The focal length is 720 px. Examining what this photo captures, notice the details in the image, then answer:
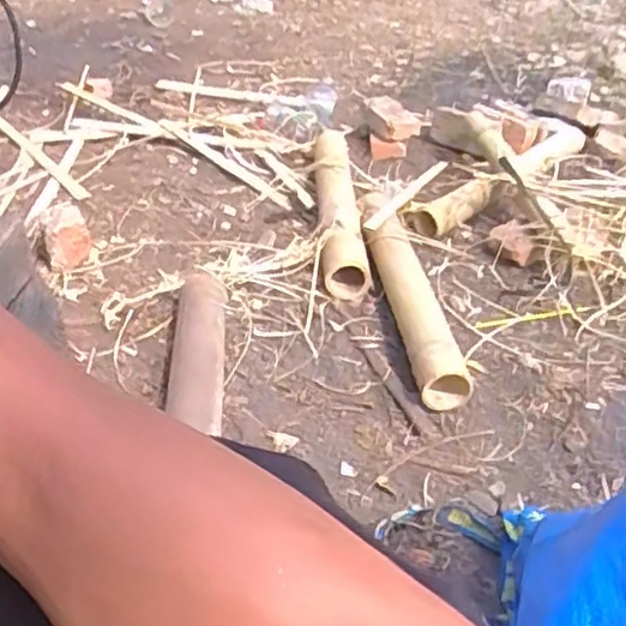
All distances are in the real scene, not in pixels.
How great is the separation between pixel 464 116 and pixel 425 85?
0.27 meters

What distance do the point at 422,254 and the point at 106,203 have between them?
61.2 centimetres

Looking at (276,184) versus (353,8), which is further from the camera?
(353,8)

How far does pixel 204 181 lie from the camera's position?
151.3 cm

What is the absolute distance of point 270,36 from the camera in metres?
2.10

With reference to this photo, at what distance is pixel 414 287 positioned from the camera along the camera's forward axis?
1085 mm

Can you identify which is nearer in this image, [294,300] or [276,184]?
[294,300]

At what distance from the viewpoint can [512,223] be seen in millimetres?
1232

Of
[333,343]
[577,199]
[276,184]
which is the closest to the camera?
[333,343]

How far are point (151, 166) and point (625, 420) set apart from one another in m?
1.03

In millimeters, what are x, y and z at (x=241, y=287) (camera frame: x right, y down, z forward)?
(-112, -41, 1140)

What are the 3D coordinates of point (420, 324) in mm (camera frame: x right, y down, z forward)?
(152, 16, 1020)

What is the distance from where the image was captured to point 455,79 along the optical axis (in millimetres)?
1845

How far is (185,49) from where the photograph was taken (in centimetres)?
200.8

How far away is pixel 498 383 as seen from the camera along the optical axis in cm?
100.5

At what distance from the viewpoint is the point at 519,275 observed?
1.21 metres

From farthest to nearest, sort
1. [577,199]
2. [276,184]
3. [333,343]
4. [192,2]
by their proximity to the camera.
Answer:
[192,2] → [276,184] → [577,199] → [333,343]

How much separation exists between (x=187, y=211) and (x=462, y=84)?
0.86 m

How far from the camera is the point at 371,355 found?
1.05 metres

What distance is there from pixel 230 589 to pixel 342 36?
207.7 centimetres

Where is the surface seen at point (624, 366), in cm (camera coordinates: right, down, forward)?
(44.9, 7.7, 103.7)

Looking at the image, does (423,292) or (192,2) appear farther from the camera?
(192,2)

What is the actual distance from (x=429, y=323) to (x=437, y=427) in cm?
15.7
